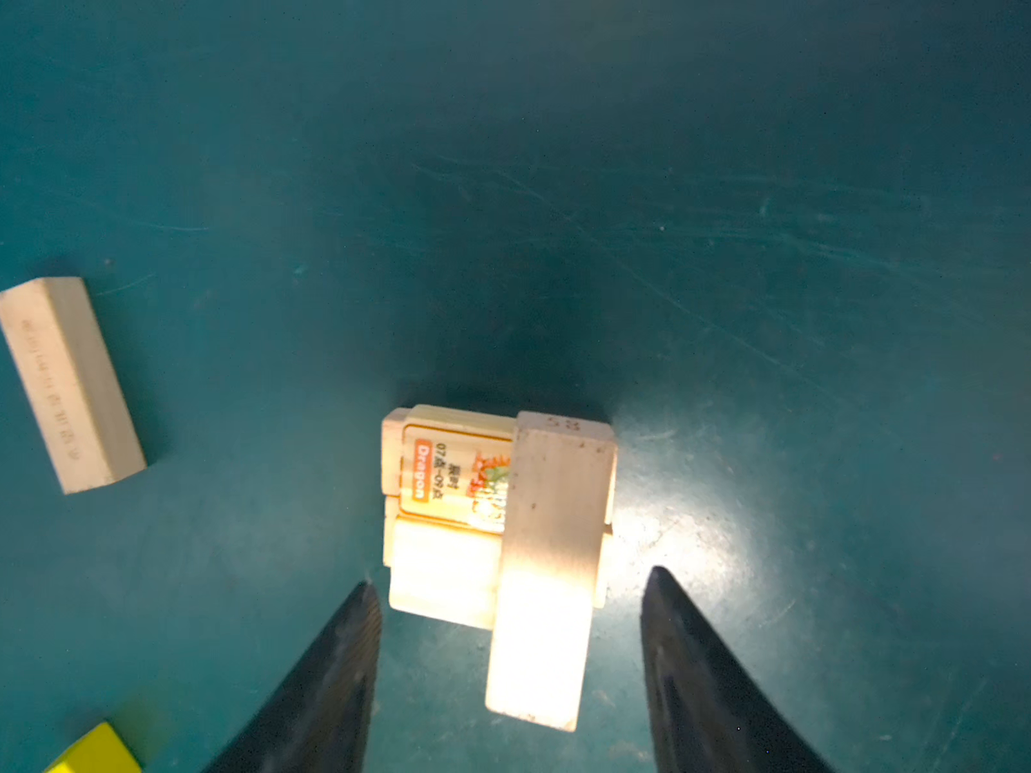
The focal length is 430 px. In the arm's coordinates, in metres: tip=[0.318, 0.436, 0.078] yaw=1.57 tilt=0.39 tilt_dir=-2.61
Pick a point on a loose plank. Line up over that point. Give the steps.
Loose plank: pixel (69, 385)
Where the gripper would land: (499, 559)
Error right in the image ≈ -0.166 m
Error up in the image ≈ 0.030 m
Image right, in the arm's axes = (cos(yaw), sin(yaw)) = (cos(1.57), sin(1.57)) = (0.001, 1.000)
Image up, in the arm's axes = (-sin(yaw), cos(yaw)) = (-1.000, 0.001)
Move = error right × image right + error up × image up = -0.166 × (0.001, 1.000) + 0.030 × (-1.000, 0.001) = (-0.030, -0.166) m
Goal = tip + move = (0.318, 0.436) + (-0.030, -0.166) = (0.288, 0.270) m
Length of the move = √((-0.030)² + (-0.166)²) = 0.169 m
Already lined up (within 0.02 m)? 0.169 ≥ 0.02, so no
